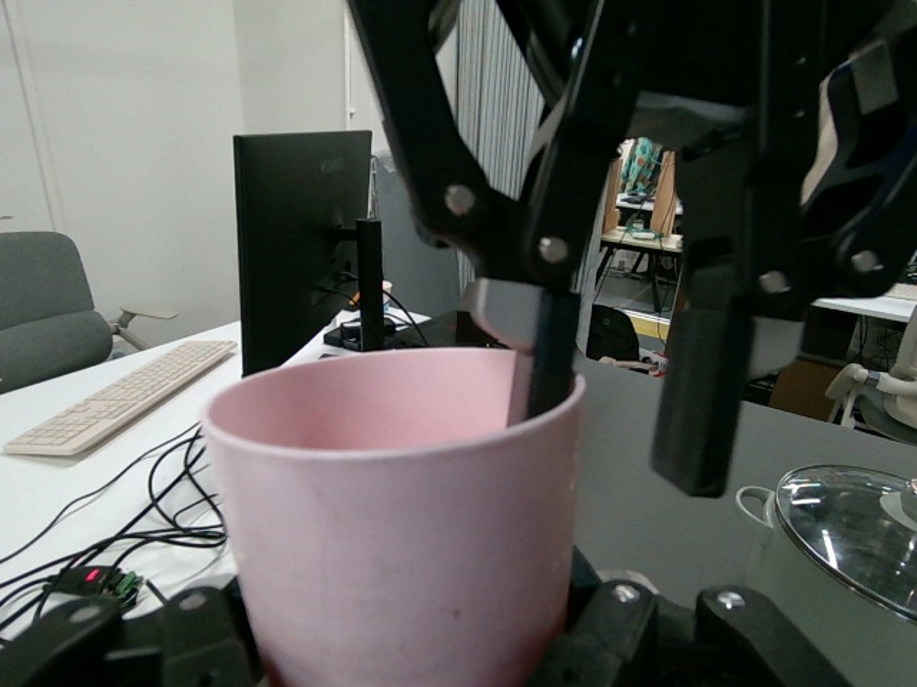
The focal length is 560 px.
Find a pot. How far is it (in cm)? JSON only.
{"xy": [833, 558], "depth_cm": 50.0}
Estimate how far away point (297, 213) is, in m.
0.794
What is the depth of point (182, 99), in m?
2.189
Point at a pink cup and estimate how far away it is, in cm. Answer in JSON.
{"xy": [399, 521], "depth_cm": 8.1}
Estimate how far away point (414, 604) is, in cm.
8.5
